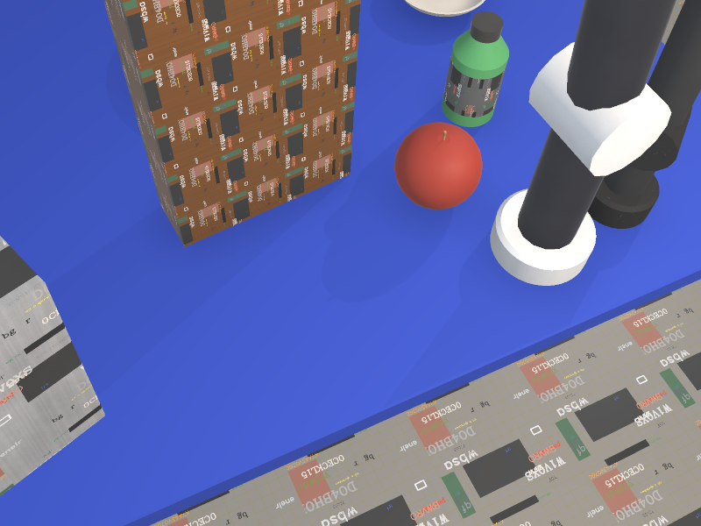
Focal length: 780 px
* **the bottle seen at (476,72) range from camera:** 763 millimeters
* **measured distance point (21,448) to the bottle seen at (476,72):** 519 millimeters
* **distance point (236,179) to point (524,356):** 304 millimeters
